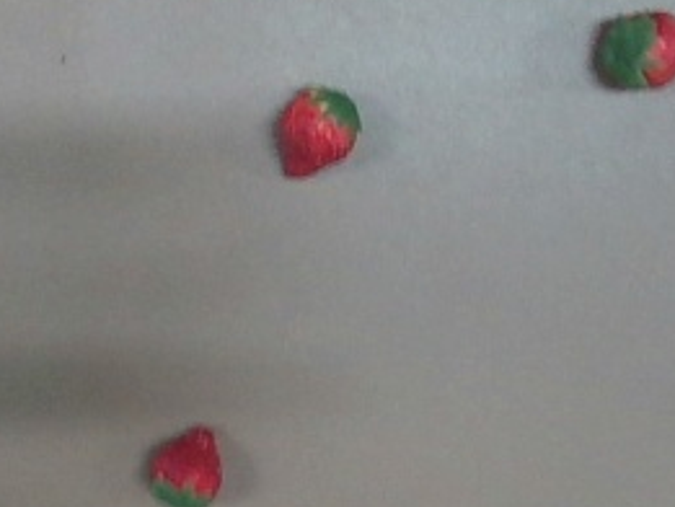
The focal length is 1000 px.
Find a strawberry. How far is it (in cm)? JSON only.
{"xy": [319, 125], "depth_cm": 39.1}
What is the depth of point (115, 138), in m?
0.418
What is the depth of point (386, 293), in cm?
43.3
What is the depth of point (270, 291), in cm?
43.3
